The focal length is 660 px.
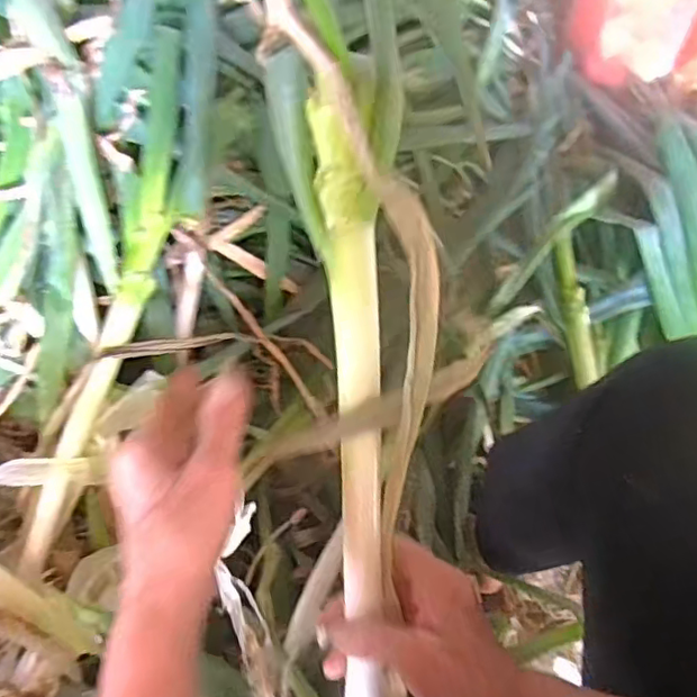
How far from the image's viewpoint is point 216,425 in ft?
1.067

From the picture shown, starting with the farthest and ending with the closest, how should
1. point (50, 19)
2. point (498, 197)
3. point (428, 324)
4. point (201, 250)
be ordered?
point (498, 197), point (201, 250), point (50, 19), point (428, 324)

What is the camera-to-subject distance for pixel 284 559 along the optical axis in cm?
63.8

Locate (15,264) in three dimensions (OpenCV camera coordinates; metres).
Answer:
(-0.312, -0.075, 0.629)

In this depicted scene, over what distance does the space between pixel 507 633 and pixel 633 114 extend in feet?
2.537

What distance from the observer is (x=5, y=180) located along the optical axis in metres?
0.642

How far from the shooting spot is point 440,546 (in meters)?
0.646

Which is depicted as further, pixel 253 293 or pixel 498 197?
pixel 498 197

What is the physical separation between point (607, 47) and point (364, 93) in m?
0.784

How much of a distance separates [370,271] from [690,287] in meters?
0.575

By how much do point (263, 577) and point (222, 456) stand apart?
1.095ft

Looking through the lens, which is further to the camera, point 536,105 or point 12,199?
point 536,105

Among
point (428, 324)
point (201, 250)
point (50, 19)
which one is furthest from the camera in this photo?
point (201, 250)

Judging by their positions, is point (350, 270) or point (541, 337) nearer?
point (350, 270)

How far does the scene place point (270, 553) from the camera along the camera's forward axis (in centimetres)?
63.7

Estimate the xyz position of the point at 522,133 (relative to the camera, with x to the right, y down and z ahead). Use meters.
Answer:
(0.250, -0.304, 1.006)

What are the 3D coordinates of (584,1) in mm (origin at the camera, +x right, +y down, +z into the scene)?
(338, -490, 1030)

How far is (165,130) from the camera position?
69.5cm

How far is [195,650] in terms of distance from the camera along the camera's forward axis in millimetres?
281

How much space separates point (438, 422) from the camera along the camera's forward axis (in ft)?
2.517

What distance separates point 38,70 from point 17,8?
58 millimetres

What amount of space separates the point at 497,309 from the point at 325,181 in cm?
54.0

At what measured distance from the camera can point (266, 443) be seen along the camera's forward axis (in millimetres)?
703
